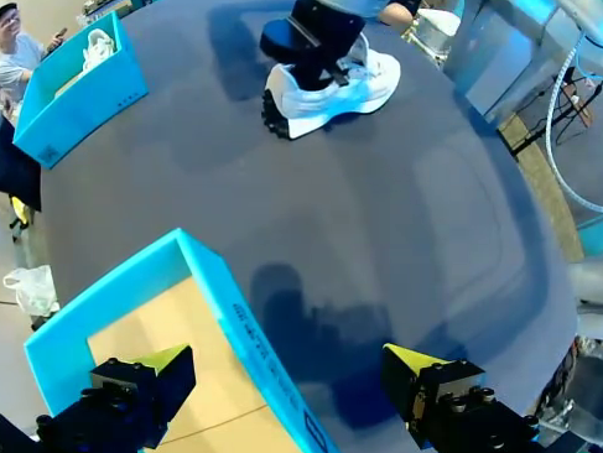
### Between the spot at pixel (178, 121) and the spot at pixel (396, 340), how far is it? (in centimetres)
About 52.0 centimetres.

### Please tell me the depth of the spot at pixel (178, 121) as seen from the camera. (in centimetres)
The depth is 42.2 centimetres.

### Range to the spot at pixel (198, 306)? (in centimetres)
Its depth is about 32.9 centimetres.

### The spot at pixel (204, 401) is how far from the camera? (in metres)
I'd estimate 0.290 metres.

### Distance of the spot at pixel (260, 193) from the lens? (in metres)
The camera is 0.386 metres from the spot at pixel (260, 193).

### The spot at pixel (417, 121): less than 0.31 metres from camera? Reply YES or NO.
NO

